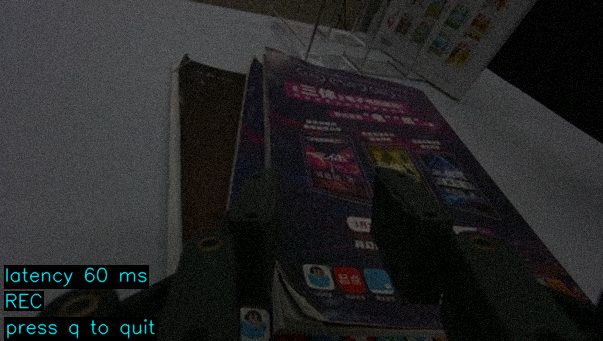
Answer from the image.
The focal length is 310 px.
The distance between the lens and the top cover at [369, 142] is 24 centimeters.
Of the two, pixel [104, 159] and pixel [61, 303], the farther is pixel [104, 159].
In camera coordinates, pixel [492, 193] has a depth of 23 centimeters.
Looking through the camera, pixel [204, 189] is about 17 centimeters away.
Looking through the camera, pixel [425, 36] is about 44 centimeters away.
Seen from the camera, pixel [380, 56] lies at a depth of 47 centimeters.
